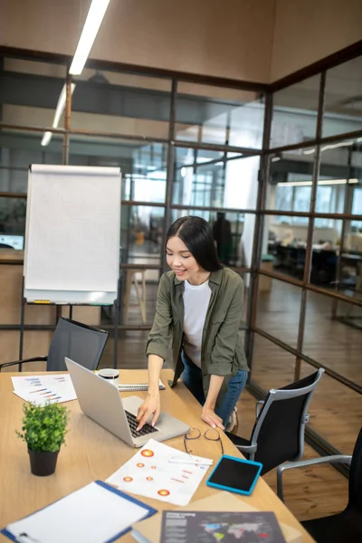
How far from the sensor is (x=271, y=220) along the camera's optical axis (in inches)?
173

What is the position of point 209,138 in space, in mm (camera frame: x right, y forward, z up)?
(240, 4297, 1126)

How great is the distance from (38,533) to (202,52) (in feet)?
12.4

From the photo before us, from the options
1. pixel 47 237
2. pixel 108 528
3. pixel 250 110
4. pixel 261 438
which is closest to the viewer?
pixel 108 528

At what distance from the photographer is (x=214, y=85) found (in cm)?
427

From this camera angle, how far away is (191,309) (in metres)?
2.24

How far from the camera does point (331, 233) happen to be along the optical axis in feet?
11.3

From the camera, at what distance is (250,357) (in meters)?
4.66

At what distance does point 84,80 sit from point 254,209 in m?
1.78

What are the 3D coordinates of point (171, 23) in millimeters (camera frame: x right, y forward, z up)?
(-75, 4000, 1950)

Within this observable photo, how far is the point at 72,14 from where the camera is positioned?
378 centimetres

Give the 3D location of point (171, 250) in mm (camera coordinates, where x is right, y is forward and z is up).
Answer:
(-38, 2041, 85)

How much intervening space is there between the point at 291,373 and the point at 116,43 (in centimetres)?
289

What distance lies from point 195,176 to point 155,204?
420 mm

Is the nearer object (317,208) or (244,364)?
(244,364)

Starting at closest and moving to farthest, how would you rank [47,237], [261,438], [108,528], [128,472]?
[108,528] → [128,472] → [261,438] → [47,237]

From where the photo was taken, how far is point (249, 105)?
4398 mm

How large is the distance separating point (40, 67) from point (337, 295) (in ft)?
8.99

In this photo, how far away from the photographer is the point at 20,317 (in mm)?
4016

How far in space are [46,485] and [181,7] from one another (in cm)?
371

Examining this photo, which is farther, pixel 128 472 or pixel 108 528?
pixel 128 472

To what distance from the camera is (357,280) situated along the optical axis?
10.6 ft

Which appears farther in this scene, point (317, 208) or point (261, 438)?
point (317, 208)
